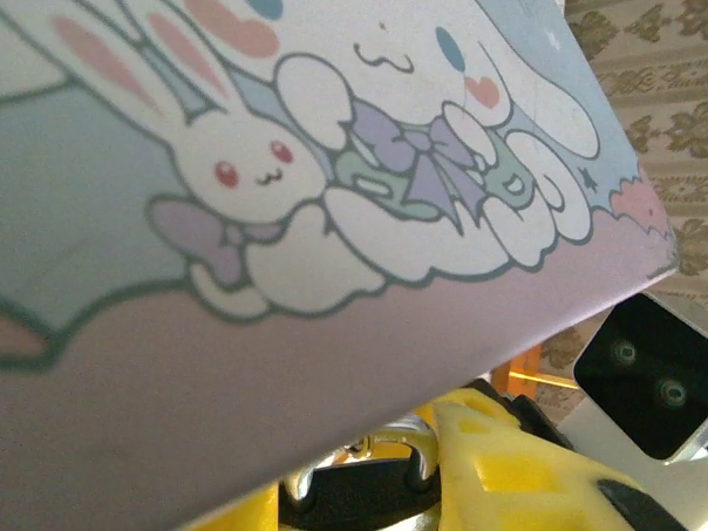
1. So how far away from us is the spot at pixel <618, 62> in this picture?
23.5 in.
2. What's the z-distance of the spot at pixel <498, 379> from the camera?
18.3 in.
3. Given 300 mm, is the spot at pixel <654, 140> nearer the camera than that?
No.
